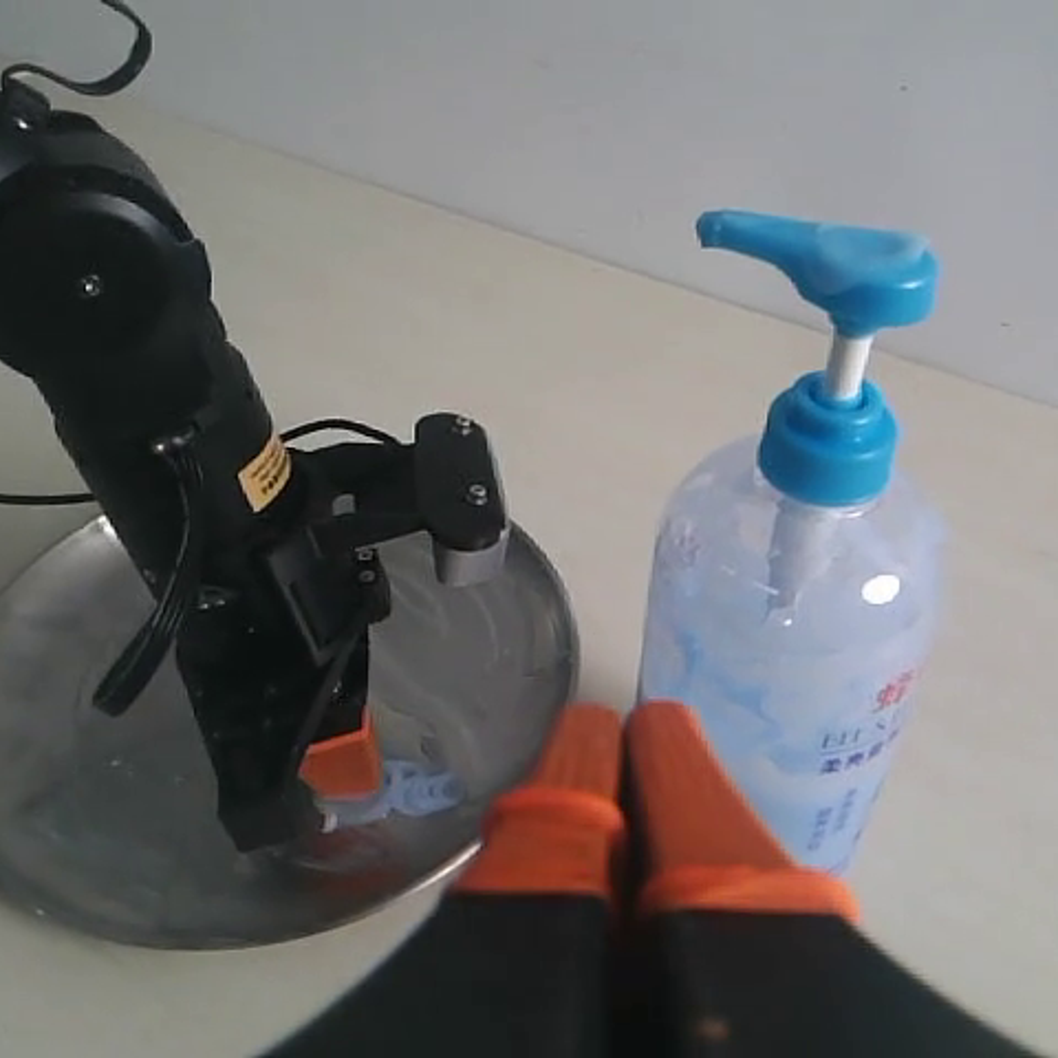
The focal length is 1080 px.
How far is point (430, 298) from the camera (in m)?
0.725
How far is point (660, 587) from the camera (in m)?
0.330
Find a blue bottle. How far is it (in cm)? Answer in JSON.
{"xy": [790, 629], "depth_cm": 29.8}
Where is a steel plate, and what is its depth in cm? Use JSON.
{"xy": [40, 761], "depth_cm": 44.0}
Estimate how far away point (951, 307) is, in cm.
66.9
